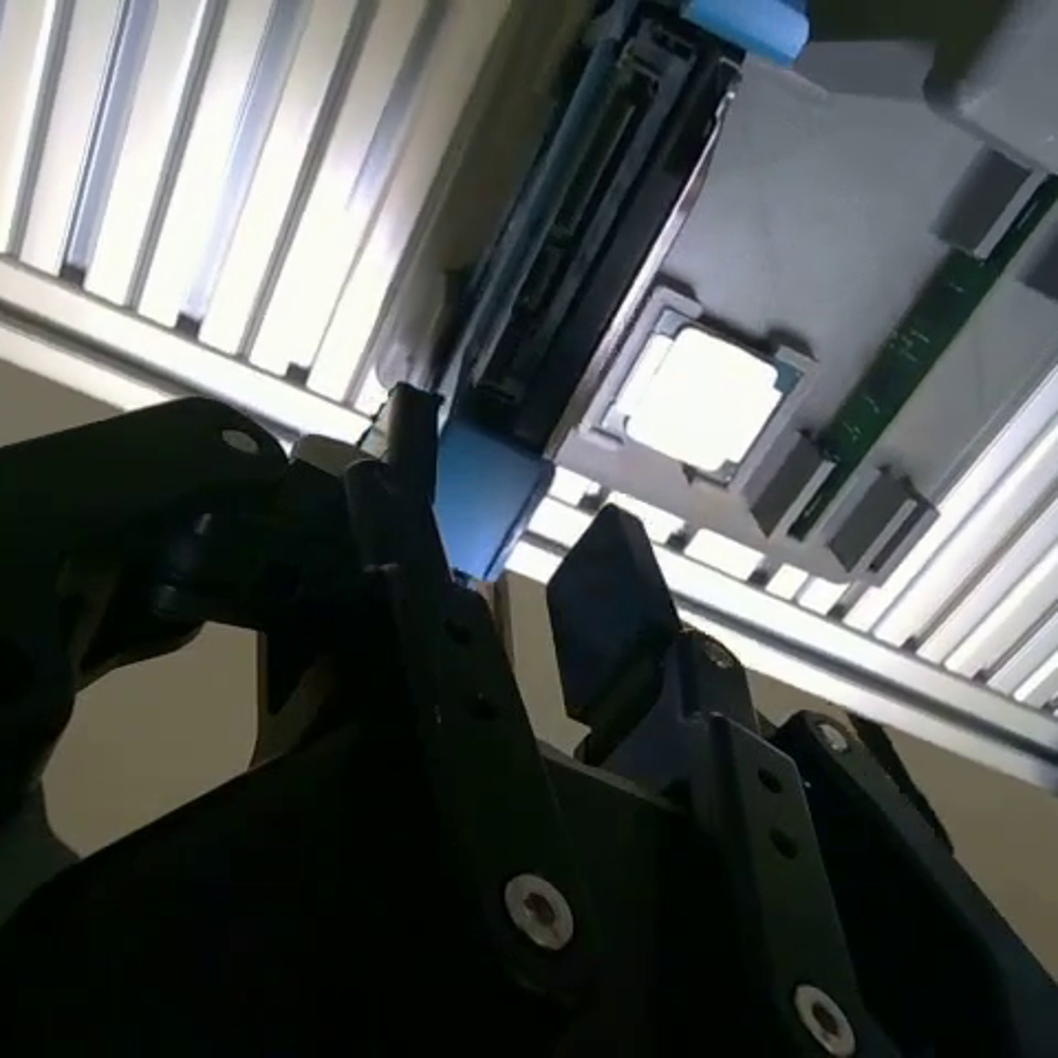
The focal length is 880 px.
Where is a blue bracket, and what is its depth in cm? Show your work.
Location: (776, 38)
Opposite edges: (710, 33), (807, 33)
Size in the image = 807 − 710 = 97 px
True size ≈ 1.3 cm
Depth = focal length × true size ÷ size in the image = 880 × 1.3 ÷ 97 = 11.8 cm
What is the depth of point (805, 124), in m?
0.262
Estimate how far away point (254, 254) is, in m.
0.293
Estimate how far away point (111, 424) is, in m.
0.099
